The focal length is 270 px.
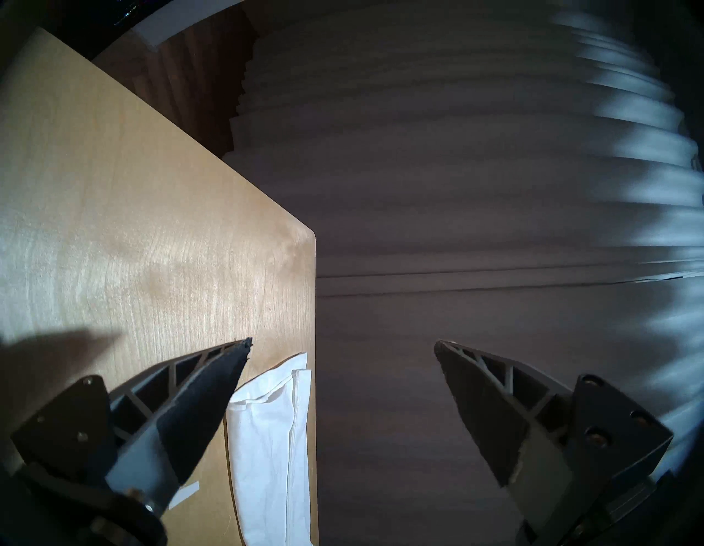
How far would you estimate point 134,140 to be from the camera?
194 mm

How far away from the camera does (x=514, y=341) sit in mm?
924

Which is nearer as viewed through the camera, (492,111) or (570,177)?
(570,177)

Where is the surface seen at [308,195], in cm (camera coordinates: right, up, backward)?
(-17.7, 35.1, -122.0)

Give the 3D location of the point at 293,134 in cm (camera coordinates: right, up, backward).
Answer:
(-27.3, 69.0, -130.0)

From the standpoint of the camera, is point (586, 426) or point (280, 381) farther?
point (280, 381)

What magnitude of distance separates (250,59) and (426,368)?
2.123 meters

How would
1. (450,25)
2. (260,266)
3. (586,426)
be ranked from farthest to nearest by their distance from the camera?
(450,25) → (260,266) → (586,426)

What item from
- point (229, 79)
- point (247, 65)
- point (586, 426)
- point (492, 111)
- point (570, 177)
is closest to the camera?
point (586, 426)

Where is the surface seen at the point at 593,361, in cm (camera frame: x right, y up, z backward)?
(91.4, -33.6, -83.6)

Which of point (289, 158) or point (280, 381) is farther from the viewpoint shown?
point (289, 158)

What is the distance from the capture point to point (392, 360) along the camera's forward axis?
1.014 m

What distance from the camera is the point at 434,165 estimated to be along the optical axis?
110.3 cm

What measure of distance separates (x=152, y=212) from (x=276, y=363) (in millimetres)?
281

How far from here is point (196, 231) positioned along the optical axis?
10.48 inches

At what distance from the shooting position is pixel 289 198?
4.075 feet

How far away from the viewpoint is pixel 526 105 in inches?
41.68

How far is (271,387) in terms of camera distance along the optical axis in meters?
0.382

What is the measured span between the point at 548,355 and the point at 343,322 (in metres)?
0.782

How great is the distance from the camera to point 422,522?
865 mm

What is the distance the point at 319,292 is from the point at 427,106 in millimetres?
978

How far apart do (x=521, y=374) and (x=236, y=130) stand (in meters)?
1.688

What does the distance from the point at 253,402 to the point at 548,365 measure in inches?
40.49
